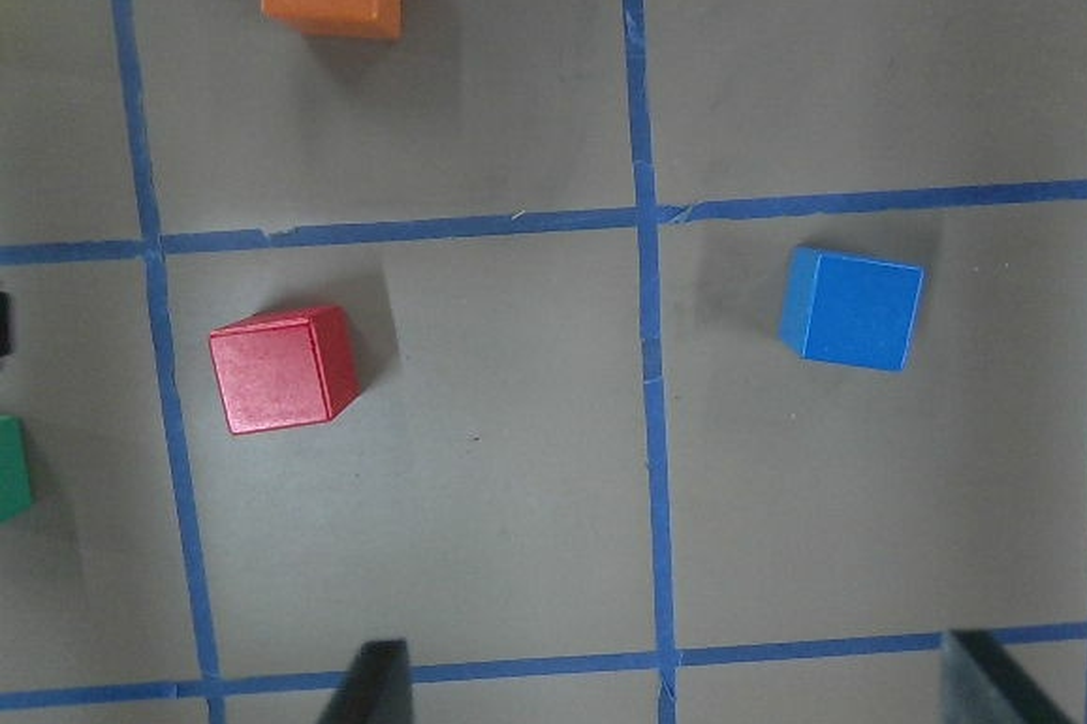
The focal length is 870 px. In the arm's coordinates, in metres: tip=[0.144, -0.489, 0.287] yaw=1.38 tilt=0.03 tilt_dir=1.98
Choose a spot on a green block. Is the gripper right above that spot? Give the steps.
Green block: at (14, 474)
Spot straight below the gripper: (618, 397)
Gap right in the image ≈ -0.304 m
Gap up in the image ≈ -0.029 m
Image right, in the arm's axes = (cos(yaw), sin(yaw)) = (cos(1.38), sin(1.38)) = (0.190, 0.982)
Image up, in the arm's axes = (-sin(yaw), cos(yaw)) = (-0.982, 0.190)
Move = gap right × image right + gap up × image up = -0.304 × (0.190, 0.982) + (-0.029) × (-0.982, 0.190) = (-0.029, -0.304) m
Target = tip + move = (0.144, -0.489) + (-0.029, -0.304) = (0.115, -0.793) m
Distance to move = √((-0.029)² + (-0.304)²) = 0.305 m
Lined up (within 0.02 m)? 0.305 ≥ 0.02, so no
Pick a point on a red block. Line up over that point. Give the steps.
Red block: at (286, 365)
Spot straight below the gripper: (618, 397)
Gap right in the image ≈ -0.150 m
Gap up in the image ≈ 0.027 m
Image right, in the arm's axes = (cos(yaw), sin(yaw)) = (cos(1.38), sin(1.38)) = (0.190, 0.982)
Image up, in the arm's axes = (-sin(yaw), cos(yaw)) = (-0.982, 0.190)
Move = gap right × image right + gap up × image up = -0.150 × (0.190, 0.982) + 0.027 × (-0.982, 0.190) = (-0.055, -0.142) m
Target = tip + move = (0.144, -0.489) + (-0.055, -0.142) = (0.089, -0.631) m
Distance to move = √((-0.055)² + (-0.142)²) = 0.152 m
Lined up before moving (within 0.02 m)? 0.152 ≥ 0.02, so no
